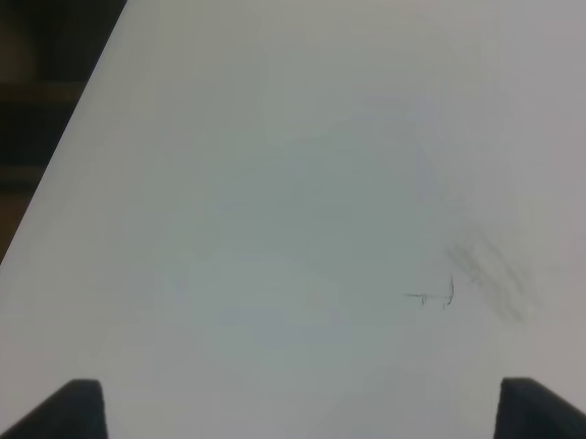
(1) please estimate depth for the faint scribble at column 503, row 282
No need to be exact.
Solution: 393 mm
(2) Before I go further, how long is the faint scribble at column 503, row 282? No need to be exact.
Solution: 64 mm
